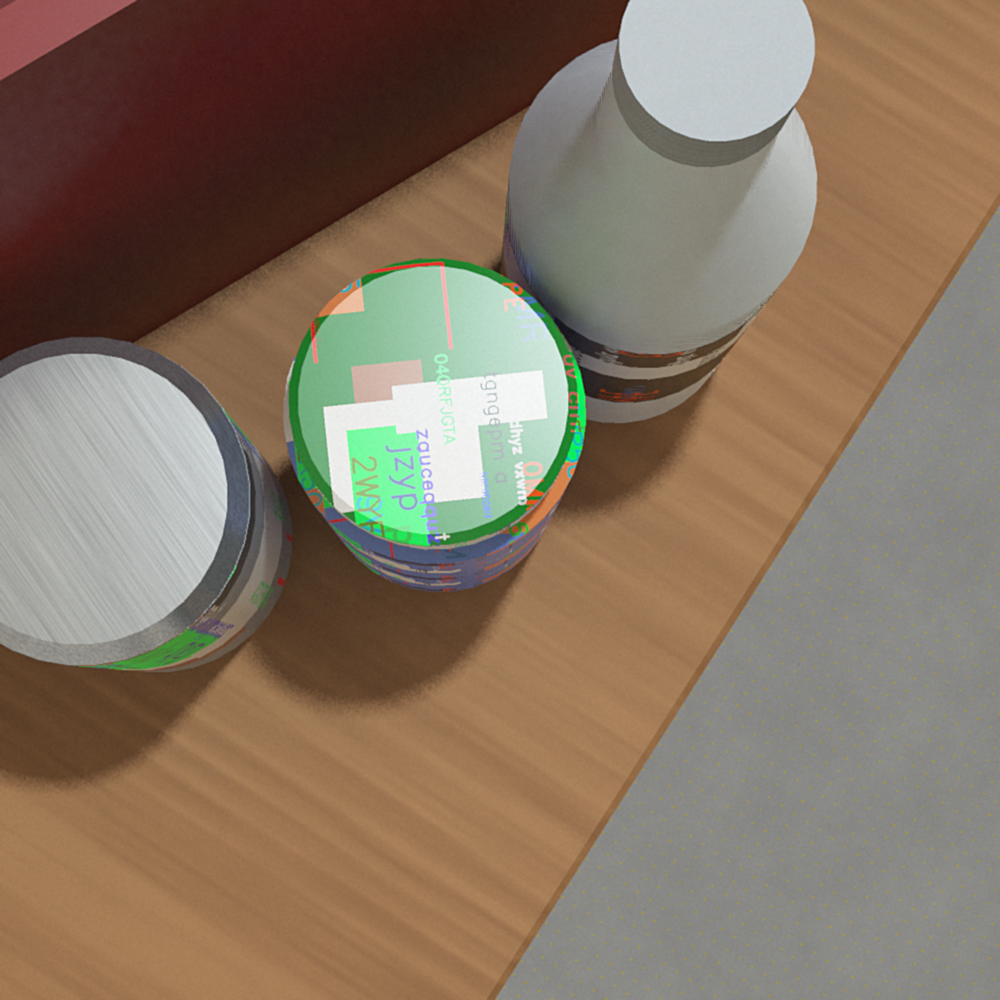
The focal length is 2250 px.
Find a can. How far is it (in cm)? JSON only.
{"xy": [130, 512], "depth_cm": 44.6}
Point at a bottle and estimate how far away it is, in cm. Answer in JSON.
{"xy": [664, 194], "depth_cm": 38.2}
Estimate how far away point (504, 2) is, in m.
0.476
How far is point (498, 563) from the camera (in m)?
0.496
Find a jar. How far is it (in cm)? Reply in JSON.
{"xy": [435, 421], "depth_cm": 42.7}
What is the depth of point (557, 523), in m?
0.569
